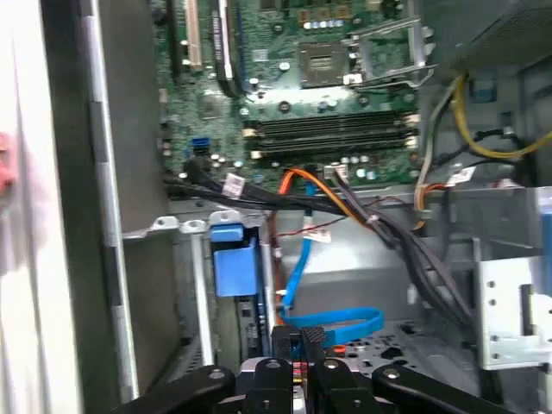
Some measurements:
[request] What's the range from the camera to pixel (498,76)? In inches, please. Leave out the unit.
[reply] 13.2
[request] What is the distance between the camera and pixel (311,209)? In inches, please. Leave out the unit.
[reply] 11.2
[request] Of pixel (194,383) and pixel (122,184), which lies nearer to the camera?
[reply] pixel (194,383)
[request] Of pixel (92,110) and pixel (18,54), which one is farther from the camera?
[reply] pixel (18,54)
